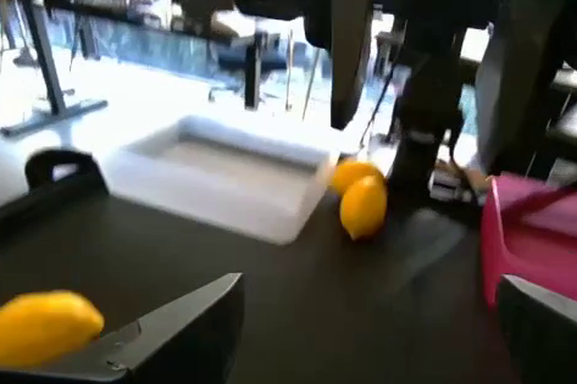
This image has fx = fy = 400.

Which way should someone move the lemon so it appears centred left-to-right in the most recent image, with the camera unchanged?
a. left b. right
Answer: b.
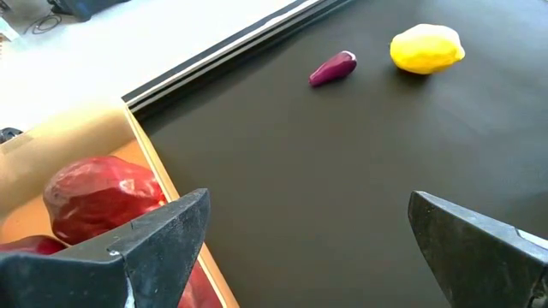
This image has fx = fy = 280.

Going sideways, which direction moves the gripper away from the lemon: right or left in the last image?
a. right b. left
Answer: b.
